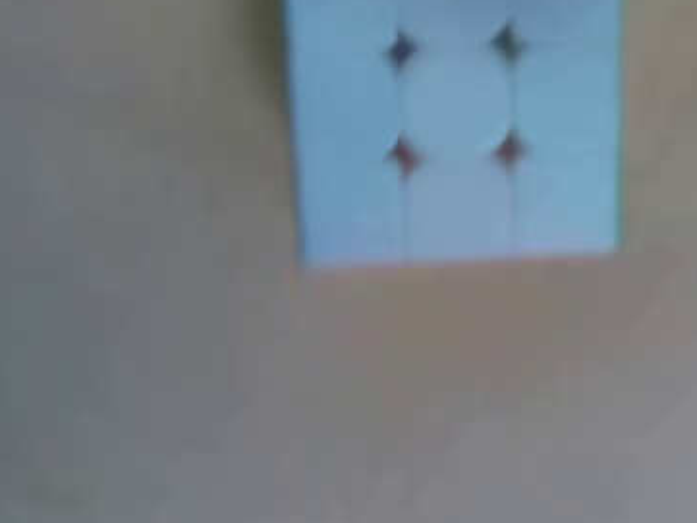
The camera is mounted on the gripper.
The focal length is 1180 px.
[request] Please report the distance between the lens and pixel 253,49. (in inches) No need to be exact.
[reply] About 10 in.
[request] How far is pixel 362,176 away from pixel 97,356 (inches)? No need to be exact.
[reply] About 4 in.
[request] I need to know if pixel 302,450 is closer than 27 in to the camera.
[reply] Yes.
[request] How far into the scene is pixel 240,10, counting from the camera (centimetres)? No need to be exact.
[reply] About 26 cm.
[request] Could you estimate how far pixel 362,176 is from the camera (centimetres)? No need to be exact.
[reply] About 21 cm.
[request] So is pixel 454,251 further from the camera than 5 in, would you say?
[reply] Yes.
